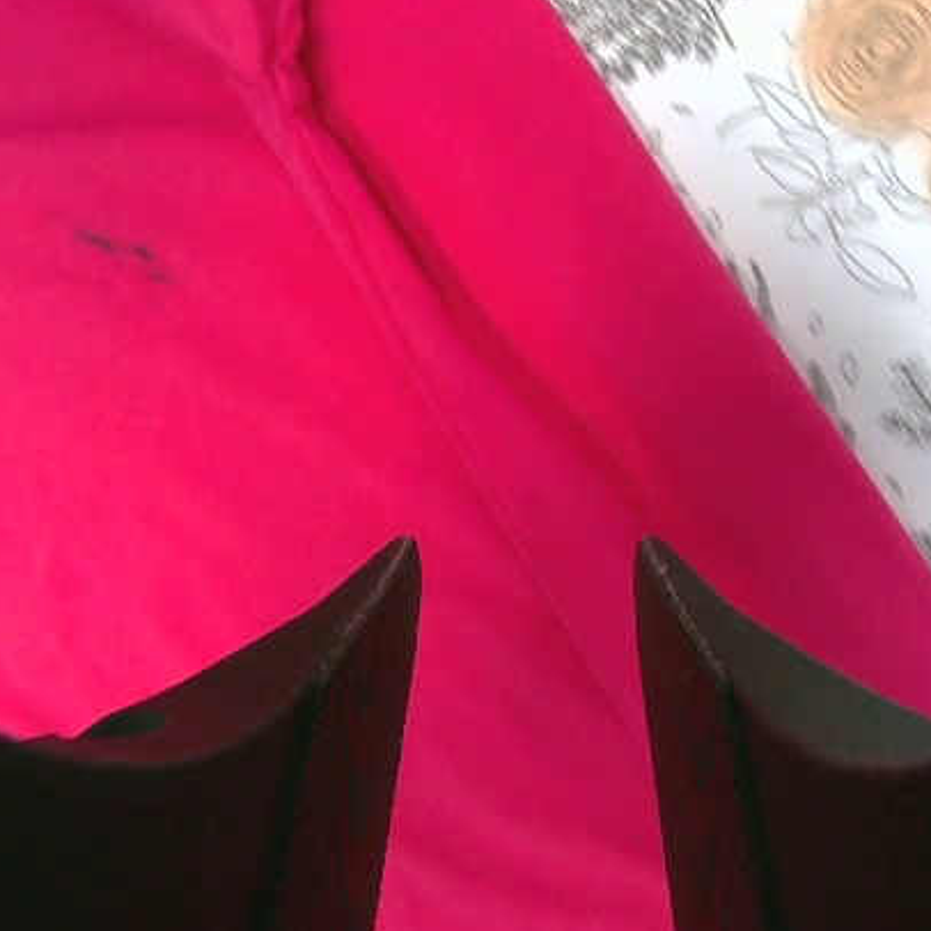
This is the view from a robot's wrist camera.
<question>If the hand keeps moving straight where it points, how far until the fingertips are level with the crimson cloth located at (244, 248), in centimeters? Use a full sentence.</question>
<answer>Depth-wise, along the approach, the crimson cloth located at (244, 248) lies in front of the fingers by 12.0 centimeters.</answer>
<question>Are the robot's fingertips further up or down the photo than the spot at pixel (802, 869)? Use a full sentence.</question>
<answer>The robot's fingertips are further up in the photo.</answer>
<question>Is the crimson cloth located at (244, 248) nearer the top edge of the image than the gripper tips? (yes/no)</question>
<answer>Yes.</answer>
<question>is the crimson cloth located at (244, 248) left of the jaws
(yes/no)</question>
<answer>yes</answer>
